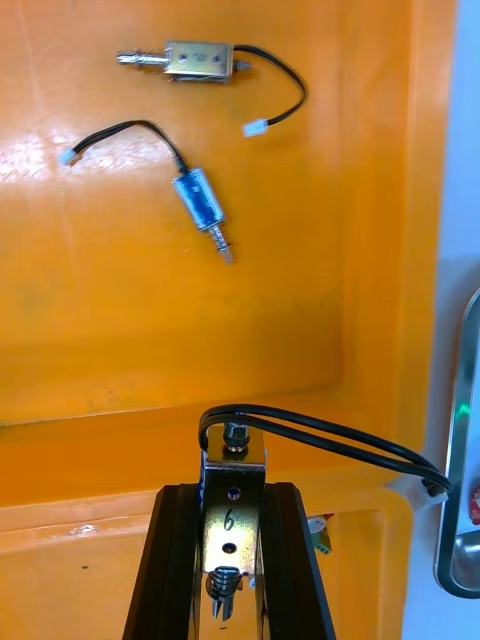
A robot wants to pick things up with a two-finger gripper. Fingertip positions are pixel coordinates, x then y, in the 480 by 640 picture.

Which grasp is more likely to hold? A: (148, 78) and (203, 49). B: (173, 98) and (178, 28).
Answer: B

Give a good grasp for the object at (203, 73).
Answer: [[176, 21], [176, 106]]

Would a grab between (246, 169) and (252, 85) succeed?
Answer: Yes

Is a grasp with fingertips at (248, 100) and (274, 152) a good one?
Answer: Yes

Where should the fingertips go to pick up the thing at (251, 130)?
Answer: [[255, 98], [276, 154]]

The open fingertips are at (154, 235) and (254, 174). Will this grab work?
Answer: No

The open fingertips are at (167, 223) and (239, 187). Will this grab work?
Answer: Yes

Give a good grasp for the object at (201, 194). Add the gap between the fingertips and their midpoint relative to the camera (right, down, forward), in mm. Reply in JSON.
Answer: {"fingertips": [[171, 221], [235, 189]], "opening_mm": 38, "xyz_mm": [-15, -56, 209]}

